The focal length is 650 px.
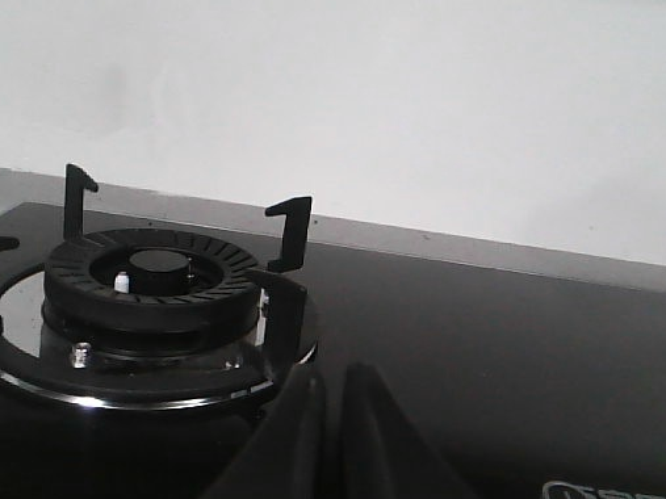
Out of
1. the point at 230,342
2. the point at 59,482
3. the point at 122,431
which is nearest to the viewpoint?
the point at 59,482

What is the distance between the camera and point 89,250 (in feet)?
1.150

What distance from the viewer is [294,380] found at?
107 mm

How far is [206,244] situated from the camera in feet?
1.262

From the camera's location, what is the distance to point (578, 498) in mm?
267

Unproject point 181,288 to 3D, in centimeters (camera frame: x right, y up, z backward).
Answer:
(-7.9, -2.0, -34.0)

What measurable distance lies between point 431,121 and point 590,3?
0.164m

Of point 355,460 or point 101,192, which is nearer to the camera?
point 355,460

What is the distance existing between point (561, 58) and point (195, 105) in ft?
1.066

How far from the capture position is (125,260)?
362 mm

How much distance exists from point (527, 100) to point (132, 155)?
0.360 m

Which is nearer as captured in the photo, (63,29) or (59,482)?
(59,482)

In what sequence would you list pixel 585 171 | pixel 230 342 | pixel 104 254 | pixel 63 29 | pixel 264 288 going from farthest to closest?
pixel 585 171, pixel 63 29, pixel 104 254, pixel 230 342, pixel 264 288

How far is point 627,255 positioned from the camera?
624 millimetres

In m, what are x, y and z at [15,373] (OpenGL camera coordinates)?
(-0.133, -0.052, -0.276)

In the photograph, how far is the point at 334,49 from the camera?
1.826ft

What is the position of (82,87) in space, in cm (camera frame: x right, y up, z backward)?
(-22.0, 14.3, -57.0)

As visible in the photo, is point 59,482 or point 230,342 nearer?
point 59,482

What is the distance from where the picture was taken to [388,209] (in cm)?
60.6

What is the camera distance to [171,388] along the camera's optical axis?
0.920ft

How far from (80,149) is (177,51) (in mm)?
127

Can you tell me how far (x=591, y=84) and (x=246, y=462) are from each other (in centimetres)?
57.1

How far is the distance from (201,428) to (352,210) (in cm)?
35.6
